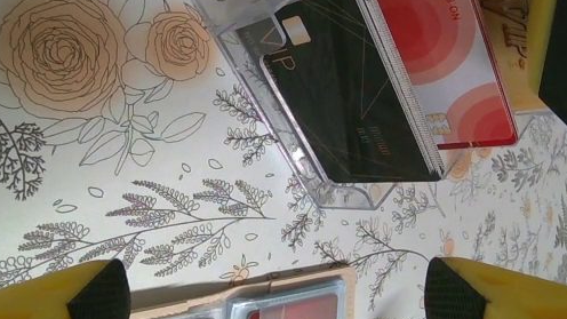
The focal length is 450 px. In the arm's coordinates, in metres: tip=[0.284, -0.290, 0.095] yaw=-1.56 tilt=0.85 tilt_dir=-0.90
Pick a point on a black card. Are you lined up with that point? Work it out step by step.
Black card: at (328, 76)
Going straight down, the gripper lands at: (121, 223)
Offset right in the picture: about 0.067 m
Offset up in the picture: about 0.051 m
Picture right, in the arm's axes = (cos(yaw), sin(yaw)) = (cos(-1.56), sin(-1.56)) = (0.011, -1.000)
Picture up, in the arm's axes = (-sin(yaw), cos(yaw)) = (1.000, 0.011)
Move = offset right * picture right + offset up * picture up = 0.067 * (0.011, -1.000) + 0.051 * (1.000, 0.011) = (0.052, -0.066) m
Goal = tip + move = (0.284, -0.290) + (0.052, -0.066) = (0.336, -0.356) m
Length of the move = sqrt(0.052^2 + (-0.066)^2) = 0.084 m
Lined up (within 0.02 m)? 0.084 >= 0.02, so no
